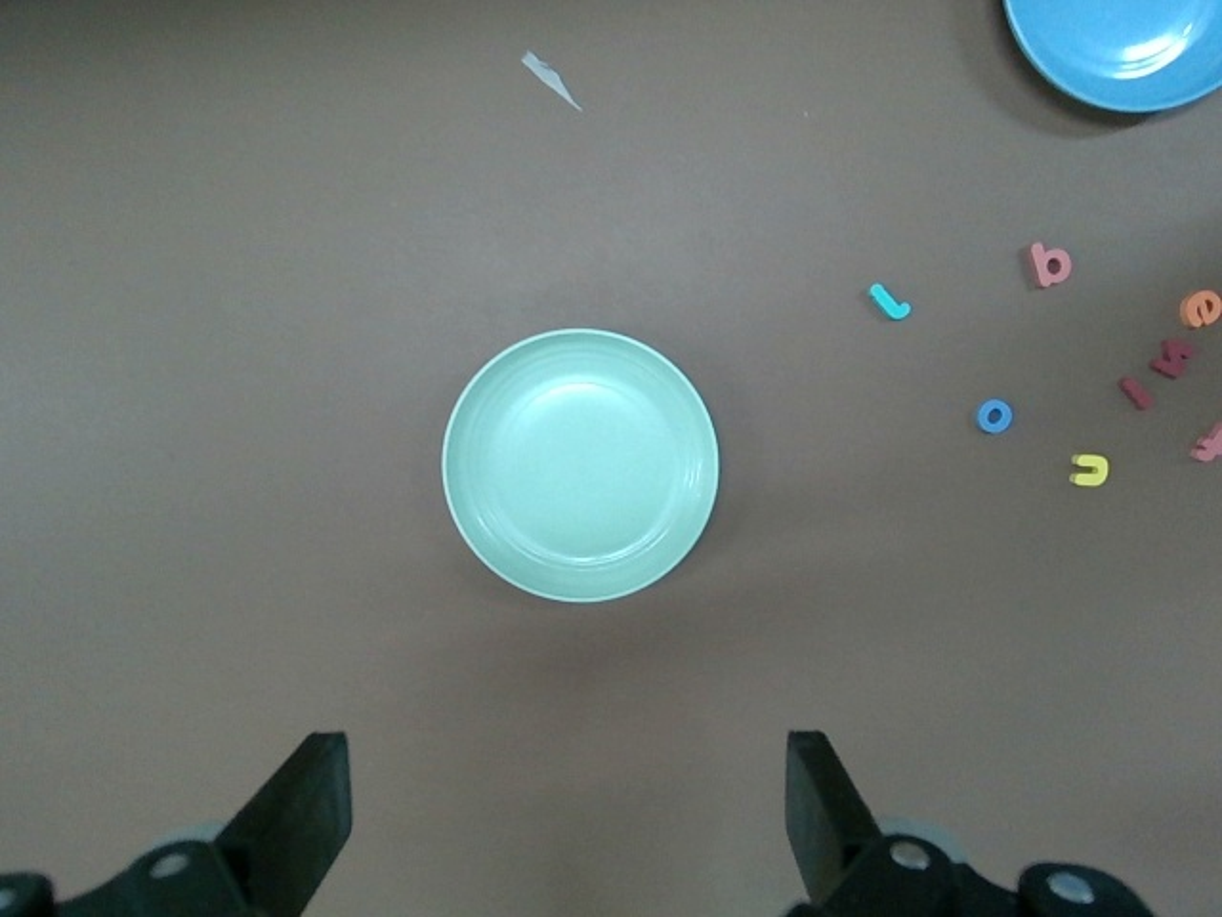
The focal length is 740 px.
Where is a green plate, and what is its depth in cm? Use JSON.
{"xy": [581, 467], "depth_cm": 55.1}
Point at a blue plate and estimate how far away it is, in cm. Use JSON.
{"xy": [1129, 37], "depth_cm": 51.5}
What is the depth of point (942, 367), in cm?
54.7
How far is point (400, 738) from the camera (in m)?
0.582
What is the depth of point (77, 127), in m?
0.523
